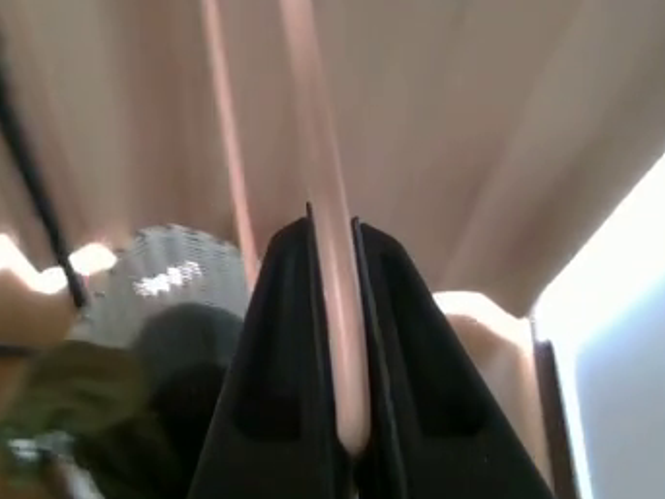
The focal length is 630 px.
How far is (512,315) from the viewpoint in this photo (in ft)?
3.741

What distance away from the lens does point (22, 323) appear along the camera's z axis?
42.10 inches

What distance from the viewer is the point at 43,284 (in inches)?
43.87

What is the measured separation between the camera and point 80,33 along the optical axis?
0.776 m

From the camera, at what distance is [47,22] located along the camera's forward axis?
0.753 m

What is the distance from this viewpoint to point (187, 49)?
0.811 metres

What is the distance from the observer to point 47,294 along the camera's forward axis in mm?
1106

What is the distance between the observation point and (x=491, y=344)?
1.124 meters
